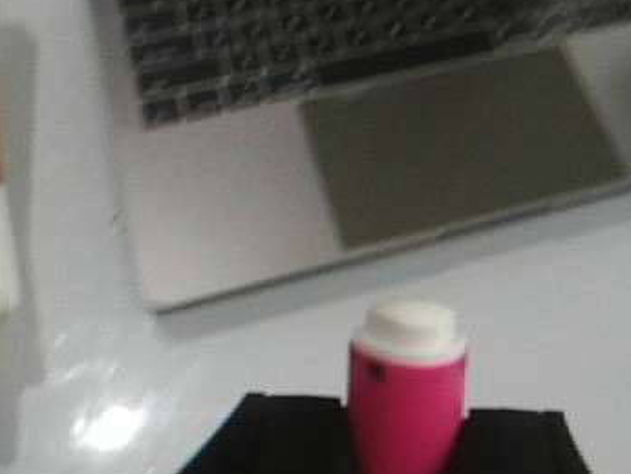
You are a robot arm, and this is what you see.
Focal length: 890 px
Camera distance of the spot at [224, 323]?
38.1 centimeters
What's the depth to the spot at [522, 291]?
38.4 centimeters
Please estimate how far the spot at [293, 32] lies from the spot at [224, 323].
16.2 centimeters
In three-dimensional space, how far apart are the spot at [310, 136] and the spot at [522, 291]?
12.2 centimeters
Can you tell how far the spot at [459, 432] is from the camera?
10.8 centimeters
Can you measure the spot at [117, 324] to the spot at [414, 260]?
12.8 centimeters
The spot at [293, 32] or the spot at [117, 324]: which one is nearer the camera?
the spot at [117, 324]
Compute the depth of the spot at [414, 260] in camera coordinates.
39.5 centimeters
